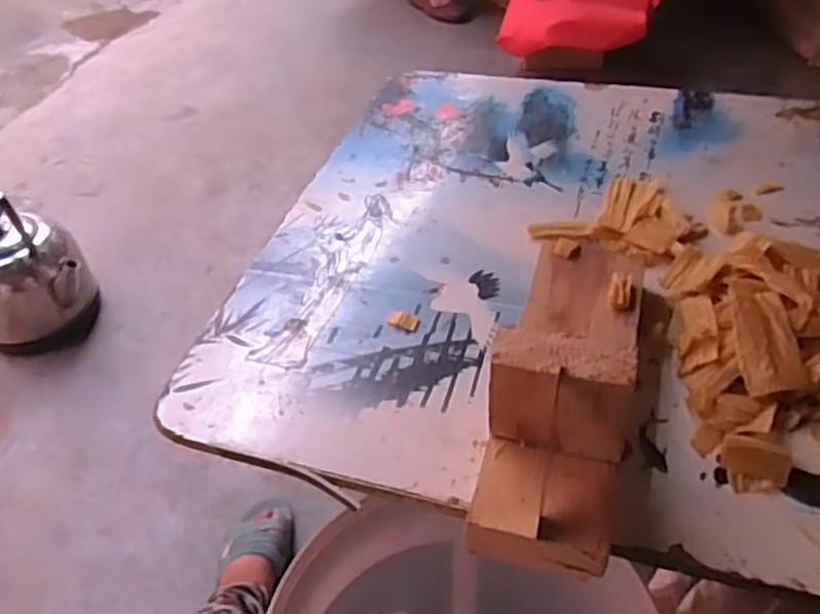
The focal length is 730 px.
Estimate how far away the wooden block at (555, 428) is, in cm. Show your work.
Endpoints: (583, 243), (533, 565)
Real size ~ 22.3 cm
Size in the image = sqrt((583 - 533)**2 + (565 - 243)**2) = 326 px
Depth = focal length * real size / size in the image = 730 * 22.3 / 326 = 49.9 cm
